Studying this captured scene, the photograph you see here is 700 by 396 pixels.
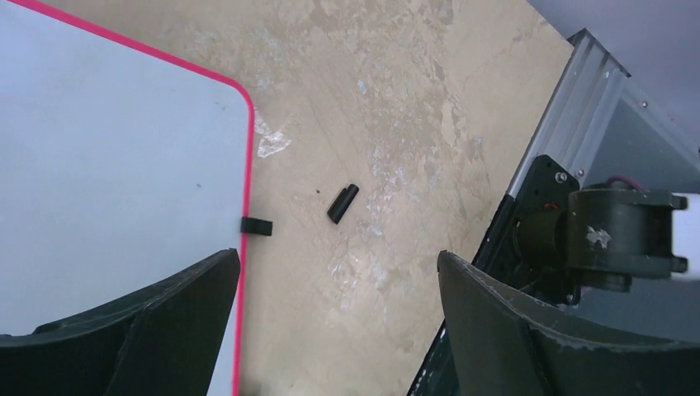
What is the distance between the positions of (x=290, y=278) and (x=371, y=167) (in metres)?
0.14

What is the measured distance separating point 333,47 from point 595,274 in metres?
0.32

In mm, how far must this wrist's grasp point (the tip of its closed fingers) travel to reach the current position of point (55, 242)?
165

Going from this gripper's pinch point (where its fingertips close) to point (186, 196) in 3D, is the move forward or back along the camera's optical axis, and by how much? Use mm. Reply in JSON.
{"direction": "forward", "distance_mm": 105}

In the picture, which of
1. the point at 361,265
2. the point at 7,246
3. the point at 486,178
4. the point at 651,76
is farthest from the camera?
the point at 651,76

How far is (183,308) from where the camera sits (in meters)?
0.10

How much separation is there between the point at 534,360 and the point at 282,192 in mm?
285

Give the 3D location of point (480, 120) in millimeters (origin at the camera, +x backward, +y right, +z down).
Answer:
(-415, 147, -95)

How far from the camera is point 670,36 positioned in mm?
430

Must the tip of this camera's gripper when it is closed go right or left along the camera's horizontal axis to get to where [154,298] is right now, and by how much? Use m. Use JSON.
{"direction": "left", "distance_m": 0.044}

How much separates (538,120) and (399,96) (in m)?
0.19

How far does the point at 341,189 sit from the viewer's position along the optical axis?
0.35m

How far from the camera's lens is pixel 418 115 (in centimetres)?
38.7

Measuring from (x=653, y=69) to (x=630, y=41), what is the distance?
55 millimetres

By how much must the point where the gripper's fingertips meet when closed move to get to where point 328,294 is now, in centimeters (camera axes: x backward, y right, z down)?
(-18.9, -1.7, 6.5)

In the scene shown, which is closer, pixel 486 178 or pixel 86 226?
pixel 86 226

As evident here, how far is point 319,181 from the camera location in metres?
0.34

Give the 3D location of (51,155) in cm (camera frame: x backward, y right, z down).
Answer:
(-19.3, -16.8, -2.5)

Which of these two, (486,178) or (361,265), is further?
(486,178)

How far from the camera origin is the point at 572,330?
7.1 cm

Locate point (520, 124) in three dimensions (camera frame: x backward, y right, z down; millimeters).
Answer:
(-435, 203, -95)

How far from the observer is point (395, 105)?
1.246 feet

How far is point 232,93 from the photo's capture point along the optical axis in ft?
0.92

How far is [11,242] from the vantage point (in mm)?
181

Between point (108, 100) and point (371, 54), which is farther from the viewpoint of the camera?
point (371, 54)

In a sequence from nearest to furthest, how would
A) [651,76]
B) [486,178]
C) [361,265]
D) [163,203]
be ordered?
[163,203] → [361,265] → [486,178] → [651,76]

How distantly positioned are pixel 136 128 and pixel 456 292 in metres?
0.22
